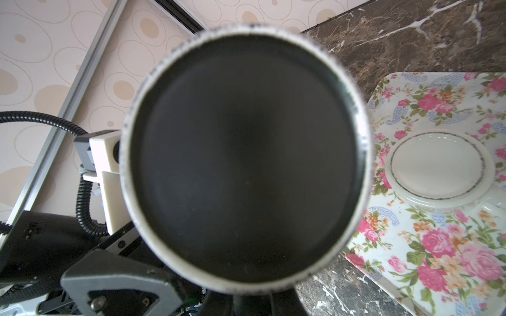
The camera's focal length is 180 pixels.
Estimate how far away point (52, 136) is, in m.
0.48
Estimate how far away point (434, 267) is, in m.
0.22
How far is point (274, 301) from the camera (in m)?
0.06
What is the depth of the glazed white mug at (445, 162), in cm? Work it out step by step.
Actual size ≈ 7.8 cm
Edges: (445, 129), (445, 208)
Size in the image = 208 - 129 = 79 px
Depth = focal length × actual size / size in the image = 180 × 7.8 / 79 = 17.8 cm
